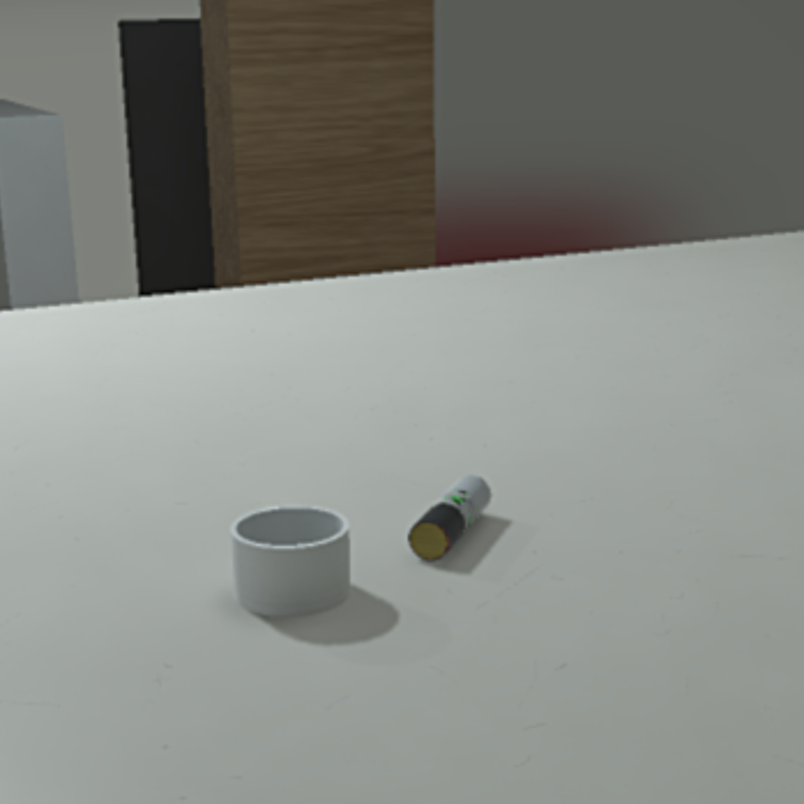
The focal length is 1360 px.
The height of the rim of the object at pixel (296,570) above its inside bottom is 17 millimeters.
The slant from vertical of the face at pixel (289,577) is 0 degrees.
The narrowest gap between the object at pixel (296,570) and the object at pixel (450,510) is 28 millimeters.
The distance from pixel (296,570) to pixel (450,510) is 73 millimeters.
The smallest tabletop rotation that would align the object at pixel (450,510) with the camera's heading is 20 degrees.
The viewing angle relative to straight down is 74 degrees.
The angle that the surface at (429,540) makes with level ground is 90 degrees.
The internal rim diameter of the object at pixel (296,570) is 34 millimeters.
